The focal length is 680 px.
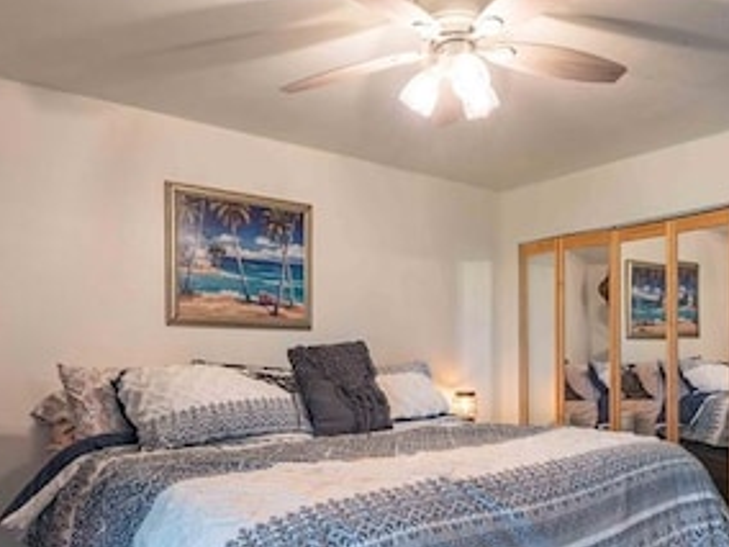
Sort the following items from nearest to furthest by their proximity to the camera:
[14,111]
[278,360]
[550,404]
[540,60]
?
[540,60], [14,111], [278,360], [550,404]

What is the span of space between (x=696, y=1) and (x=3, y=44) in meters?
2.64

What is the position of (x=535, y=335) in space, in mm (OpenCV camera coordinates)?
(1259, 472, 4848)

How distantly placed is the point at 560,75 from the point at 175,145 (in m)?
2.09

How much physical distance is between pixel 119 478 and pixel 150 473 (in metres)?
0.16

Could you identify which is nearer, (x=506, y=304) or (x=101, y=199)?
(x=101, y=199)

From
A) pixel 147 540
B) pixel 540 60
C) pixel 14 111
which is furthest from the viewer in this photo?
pixel 14 111

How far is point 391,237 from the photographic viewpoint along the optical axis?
14.8ft

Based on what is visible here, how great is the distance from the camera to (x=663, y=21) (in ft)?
8.46

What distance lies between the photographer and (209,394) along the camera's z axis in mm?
2862

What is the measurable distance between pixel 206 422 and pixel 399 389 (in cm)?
116

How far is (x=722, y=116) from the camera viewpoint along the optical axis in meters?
3.52

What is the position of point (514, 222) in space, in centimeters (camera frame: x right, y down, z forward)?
(113, -35, 504)

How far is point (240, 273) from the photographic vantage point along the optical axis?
12.5ft

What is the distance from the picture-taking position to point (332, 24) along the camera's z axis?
268 centimetres

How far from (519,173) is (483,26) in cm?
249

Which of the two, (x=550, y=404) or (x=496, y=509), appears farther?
(x=550, y=404)

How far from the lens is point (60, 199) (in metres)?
3.36

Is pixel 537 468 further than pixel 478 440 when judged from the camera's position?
No

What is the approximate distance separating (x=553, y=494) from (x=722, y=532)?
3.04 feet

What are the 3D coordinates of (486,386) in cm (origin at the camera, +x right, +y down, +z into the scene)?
(92, 86, 490)

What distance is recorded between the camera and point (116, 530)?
2032 millimetres

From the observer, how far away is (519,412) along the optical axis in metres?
4.84
